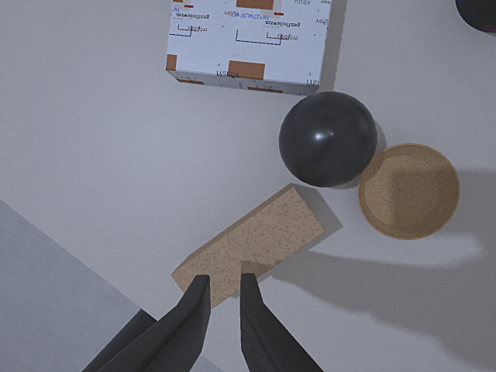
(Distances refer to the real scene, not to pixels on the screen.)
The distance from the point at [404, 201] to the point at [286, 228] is 89 mm.
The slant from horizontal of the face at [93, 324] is 0°.
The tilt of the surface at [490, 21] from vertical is 9°.
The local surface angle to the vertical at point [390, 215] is 90°.
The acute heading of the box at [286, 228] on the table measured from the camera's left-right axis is 36°.
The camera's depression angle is 83°.
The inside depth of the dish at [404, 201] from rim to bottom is 9 mm.
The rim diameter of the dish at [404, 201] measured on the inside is 61 mm.
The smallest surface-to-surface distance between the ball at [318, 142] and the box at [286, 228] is 5 mm.
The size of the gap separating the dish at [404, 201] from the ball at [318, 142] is 8 mm.
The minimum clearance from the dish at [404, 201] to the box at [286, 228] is 27 mm.
